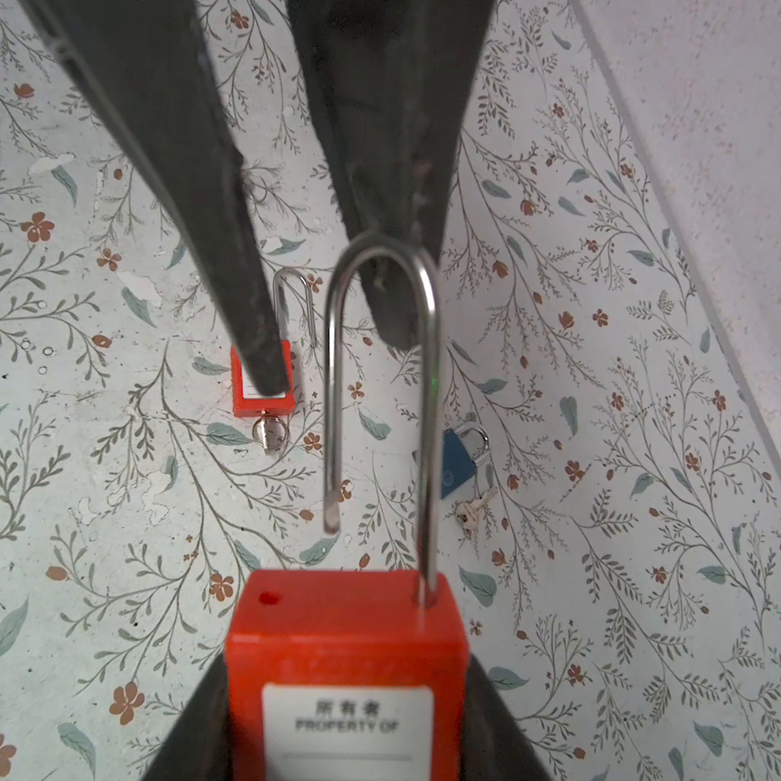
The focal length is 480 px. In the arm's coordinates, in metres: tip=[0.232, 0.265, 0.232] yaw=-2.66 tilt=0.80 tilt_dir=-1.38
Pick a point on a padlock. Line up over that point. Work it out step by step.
Padlock: pixel (347, 660)
Where the gripper would land: (342, 679)
Error right in the image ≈ -0.007 m
Error up in the image ≈ 0.008 m
Image right, in the arm's axes = (cos(yaw), sin(yaw)) = (cos(-2.66), sin(-2.66)) = (-0.886, -0.463)
Image up, in the arm's axes = (-sin(yaw), cos(yaw)) = (0.463, -0.886)
Move = error right × image right + error up × image up = -0.007 × (-0.886, -0.463) + 0.008 × (0.463, -0.886) = (0.010, -0.004) m
Target = tip + move = (0.232, 0.265) + (0.010, -0.004) = (0.242, 0.261) m
Distance to move = √(0.010² + (-0.004)²) = 0.011 m
Lined up before moving (within 0.02 m)? 0.011 < 0.02, so yes
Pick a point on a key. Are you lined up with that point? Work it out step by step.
Key: pixel (268, 432)
Where the gripper would land: (342, 679)
Error right in the image ≈ 0.011 m (measured parallel to the ground, though from here the point appears left of the landing spot)
Error up in the image ≈ 0.100 m
Image right, in the arm's axes = (cos(yaw), sin(yaw)) = (cos(-2.66), sin(-2.66)) = (-0.886, -0.463)
Image up, in the arm's axes = (-sin(yaw), cos(yaw)) = (0.463, -0.886)
Move = error right × image right + error up × image up = 0.011 × (-0.886, -0.463) + 0.100 × (0.463, -0.886) = (0.037, -0.094) m
Target = tip + move = (0.232, 0.265) + (0.037, -0.094) = (0.269, 0.171) m
Distance to move = √(0.037² + (-0.094)²) = 0.101 m
Lined up (within 0.02 m)? 0.101 ≥ 0.02, so no
